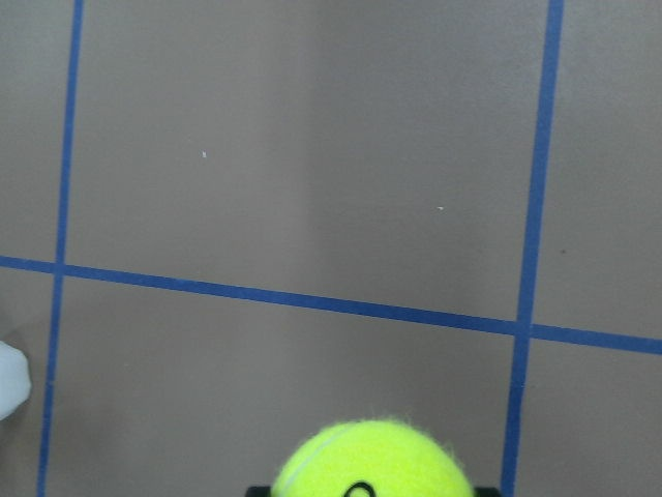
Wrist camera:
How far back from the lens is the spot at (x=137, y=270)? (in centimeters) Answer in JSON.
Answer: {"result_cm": 41.2}
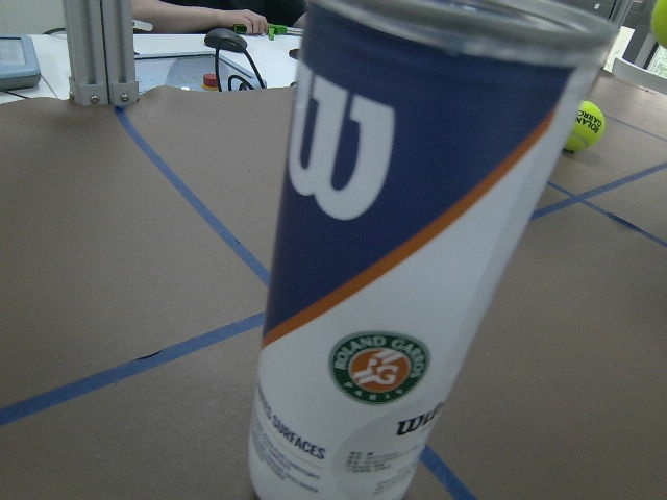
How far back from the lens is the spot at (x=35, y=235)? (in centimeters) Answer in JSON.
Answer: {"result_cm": 34.8}
